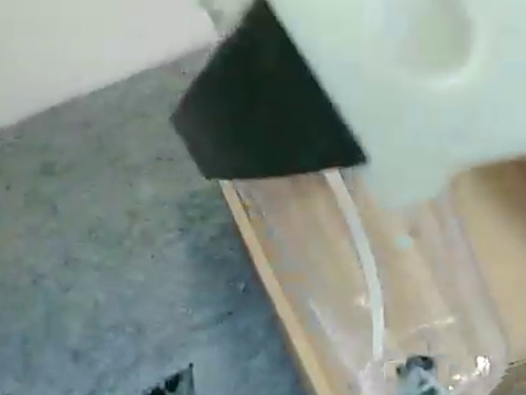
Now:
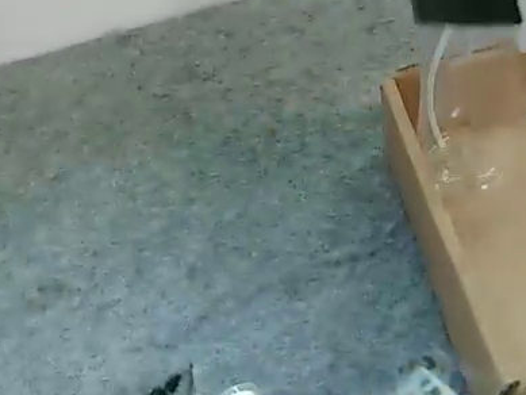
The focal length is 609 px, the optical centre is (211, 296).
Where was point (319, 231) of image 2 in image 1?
[183, 300]
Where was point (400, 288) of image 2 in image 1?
[255, 343]
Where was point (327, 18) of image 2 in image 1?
[168, 103]
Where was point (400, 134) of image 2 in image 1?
[231, 211]
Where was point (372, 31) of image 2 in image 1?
hidden
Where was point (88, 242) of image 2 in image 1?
out of view
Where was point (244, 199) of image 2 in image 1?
[114, 280]
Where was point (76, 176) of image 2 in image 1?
out of view
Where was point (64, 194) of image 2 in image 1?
out of view
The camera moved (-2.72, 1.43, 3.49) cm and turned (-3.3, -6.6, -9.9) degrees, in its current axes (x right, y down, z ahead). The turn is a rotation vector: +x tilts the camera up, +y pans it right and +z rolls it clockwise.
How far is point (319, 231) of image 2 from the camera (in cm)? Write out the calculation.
Match in image 1: (183, 300)
Lens distortion: small
Corrected for the turn = (183, 300) rotated by (3.3, 6.6, 9.9) degrees = (256, 266)
Disparity in x = 256 - 319 = -63 px
Pixels from centre = 256 - 211 = 45 px
Depth = (focal length · move right - pixels from centre · move ahead) / disparity = (609 · (-2.72) - 45 · 3.49) / (-63) = (-1656.48 - 157.05) / (-63) = -1813.53 / (-63) = 28.8 cm
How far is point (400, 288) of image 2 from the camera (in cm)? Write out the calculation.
Match in image 1: (255, 343)
Lens distortion: small
Corrected for the turn = (255, 343) rotated by (3.3, 6.6, 9.9) degrees = (320, 321)
Disparity in x = 320 - 400 = -80 px
Pixels from centre = 320 - 211 = 109 px
Depth = (focal length · move right - pixels from centre · move ahead) / disparity = (609 · (-2.72) - 109 · 3.49) / (-80) = (-1656.48 - 380.41) / (-80) = -2036.89 / (-80) = 25.5 cm
